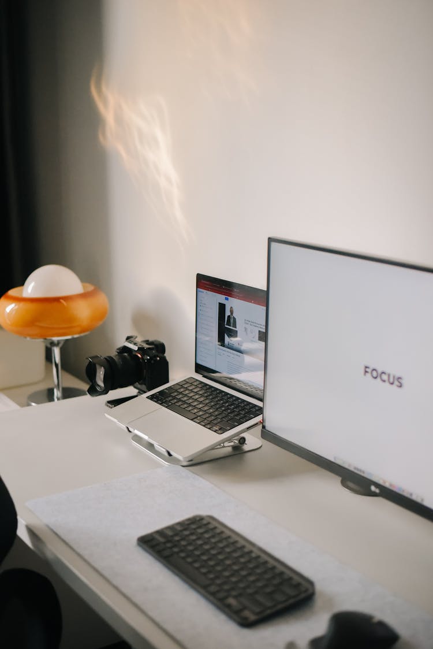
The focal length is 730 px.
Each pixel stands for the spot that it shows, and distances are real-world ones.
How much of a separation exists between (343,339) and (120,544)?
46 cm

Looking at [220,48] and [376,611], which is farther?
[220,48]

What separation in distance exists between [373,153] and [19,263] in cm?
137

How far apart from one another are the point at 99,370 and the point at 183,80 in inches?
27.6

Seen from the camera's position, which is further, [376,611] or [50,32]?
[50,32]

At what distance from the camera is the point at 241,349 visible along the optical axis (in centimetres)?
151

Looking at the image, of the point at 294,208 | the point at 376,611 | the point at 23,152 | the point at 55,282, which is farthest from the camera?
the point at 23,152

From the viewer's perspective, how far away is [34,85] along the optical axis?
7.54ft

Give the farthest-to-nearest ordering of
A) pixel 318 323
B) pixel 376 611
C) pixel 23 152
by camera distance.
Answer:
pixel 23 152 > pixel 318 323 > pixel 376 611

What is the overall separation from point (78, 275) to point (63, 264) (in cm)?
11

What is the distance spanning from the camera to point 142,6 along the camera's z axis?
1798mm

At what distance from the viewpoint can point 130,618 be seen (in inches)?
35.9

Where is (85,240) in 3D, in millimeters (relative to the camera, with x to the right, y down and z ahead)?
(-398, -254, 2225)

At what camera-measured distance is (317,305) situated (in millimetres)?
1182

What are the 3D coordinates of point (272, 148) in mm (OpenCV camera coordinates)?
(115, -361, 1510)

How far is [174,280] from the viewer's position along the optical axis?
73.6 inches

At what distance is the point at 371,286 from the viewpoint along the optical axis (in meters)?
1.08

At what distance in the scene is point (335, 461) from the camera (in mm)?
1215

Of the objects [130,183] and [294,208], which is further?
[130,183]

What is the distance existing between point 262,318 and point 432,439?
1.62ft

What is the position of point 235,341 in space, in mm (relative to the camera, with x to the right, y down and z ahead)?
(39, 36, 1523)

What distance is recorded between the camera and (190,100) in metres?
1.70

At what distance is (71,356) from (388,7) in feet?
5.11
